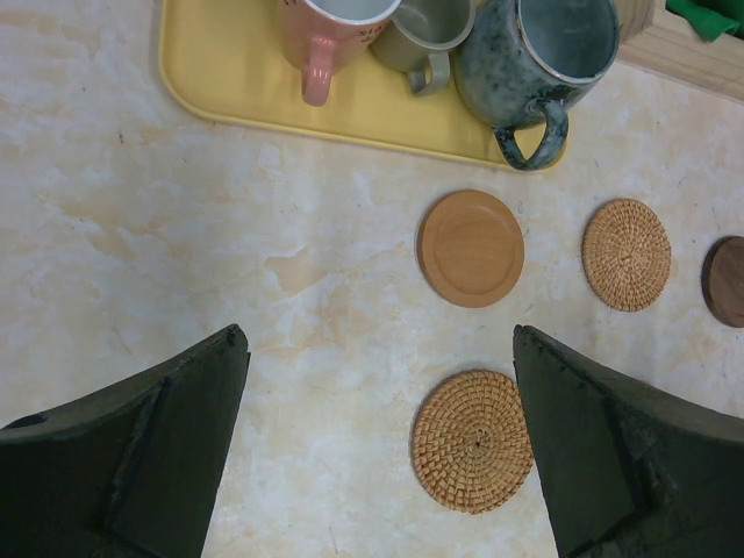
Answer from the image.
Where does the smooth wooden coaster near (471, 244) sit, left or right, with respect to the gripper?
Right
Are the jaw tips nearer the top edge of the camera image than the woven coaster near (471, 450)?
Yes
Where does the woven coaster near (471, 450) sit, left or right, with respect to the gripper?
Right
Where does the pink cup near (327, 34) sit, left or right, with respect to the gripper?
Left
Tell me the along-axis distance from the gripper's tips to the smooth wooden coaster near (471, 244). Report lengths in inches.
About 6.4 inches
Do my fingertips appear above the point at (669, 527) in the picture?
Yes
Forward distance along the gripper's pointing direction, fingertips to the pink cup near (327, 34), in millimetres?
About 174 millimetres
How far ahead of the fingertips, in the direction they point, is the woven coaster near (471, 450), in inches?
About 1.6 inches
